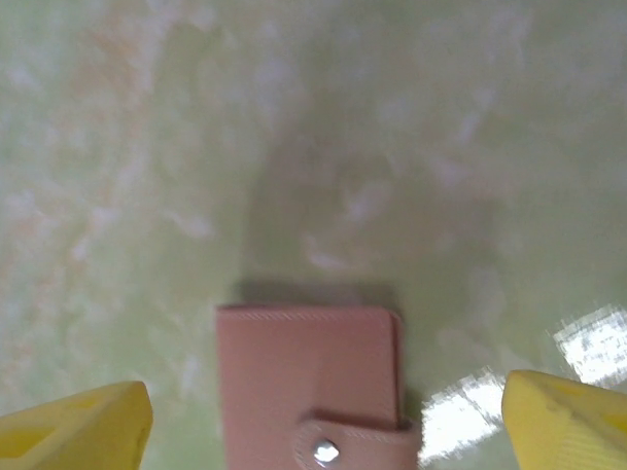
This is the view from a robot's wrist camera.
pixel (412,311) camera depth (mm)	156
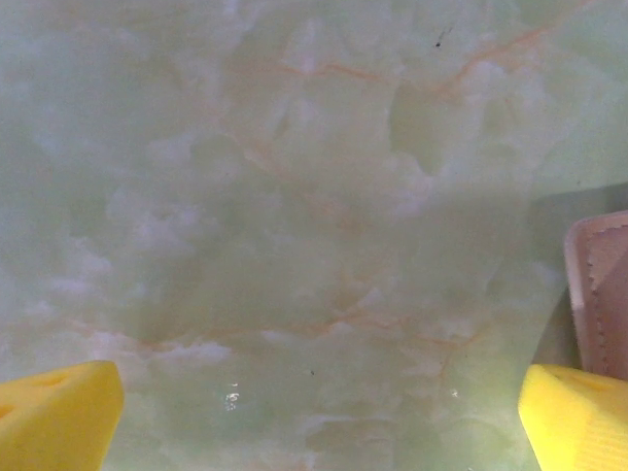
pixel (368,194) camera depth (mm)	92
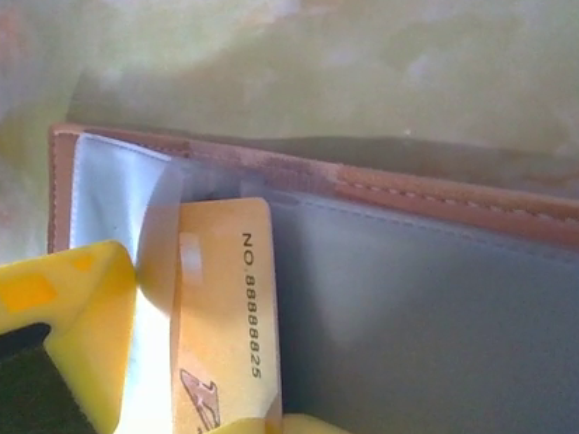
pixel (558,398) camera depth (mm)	75
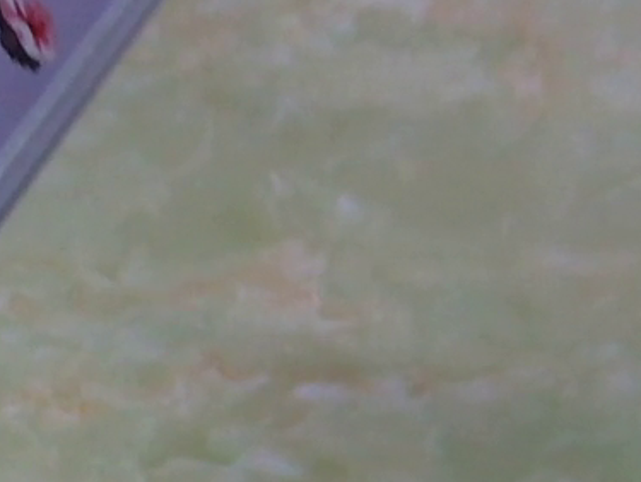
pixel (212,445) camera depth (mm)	202
